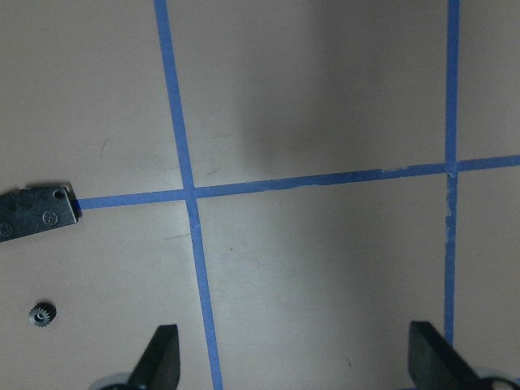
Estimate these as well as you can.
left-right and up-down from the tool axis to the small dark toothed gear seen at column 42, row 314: left by 227 mm; down by 80 mm
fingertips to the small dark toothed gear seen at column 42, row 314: 309 mm
